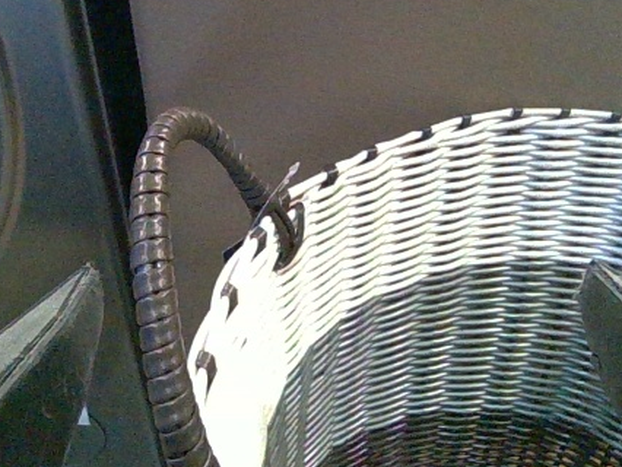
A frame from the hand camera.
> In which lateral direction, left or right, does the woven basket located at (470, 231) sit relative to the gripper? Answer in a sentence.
To grasp the woven basket located at (470, 231), the jaws have to slide right.
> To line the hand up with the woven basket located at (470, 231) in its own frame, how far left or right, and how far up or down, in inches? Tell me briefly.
Shift 4.7 inches right and 6.9 inches down.
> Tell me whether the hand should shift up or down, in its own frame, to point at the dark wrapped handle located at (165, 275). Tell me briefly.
It's down.
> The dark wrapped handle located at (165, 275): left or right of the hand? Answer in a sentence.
Relative to the end effector, the dark wrapped handle located at (165, 275) falls on the left.
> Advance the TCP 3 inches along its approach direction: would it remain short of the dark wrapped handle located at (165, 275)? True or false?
false
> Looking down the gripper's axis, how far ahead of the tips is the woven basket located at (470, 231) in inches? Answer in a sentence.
The forward offset of the woven basket located at (470, 231) from the gripper's fingertips along the approach axis is 9.3 inches.
